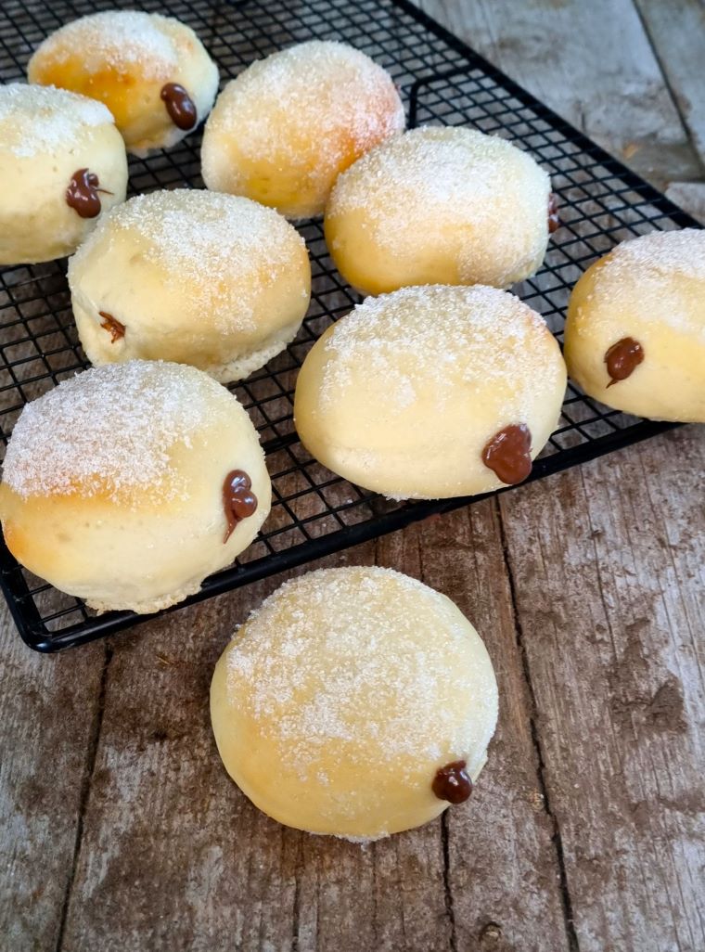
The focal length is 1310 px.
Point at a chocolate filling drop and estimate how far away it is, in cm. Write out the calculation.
Location: (237, 499)
Edge pixels: (226, 541), (241, 469)
Span in pixels = √((241 - 226)² + (541 - 469)²) = 74 px
Actual span ≈ 2.2 cm
Distance from the camera = focal length · actual span / span in pixels = 1310 · 2.2 / 74 = 38.9 cm
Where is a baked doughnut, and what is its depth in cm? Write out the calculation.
Location: (353, 703)
Edge pixels: (213, 718), (495, 689)
Span in pixels = √((495 - 213)² + (718 - 689)²) = 283 px
Actual span ≈ 8.0 cm
Distance from the camera = focal length · actual span / span in pixels = 1310 · 8.0 / 283 = 37.0 cm
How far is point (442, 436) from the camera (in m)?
0.406
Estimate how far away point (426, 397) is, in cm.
40.6
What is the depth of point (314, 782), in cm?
36.2
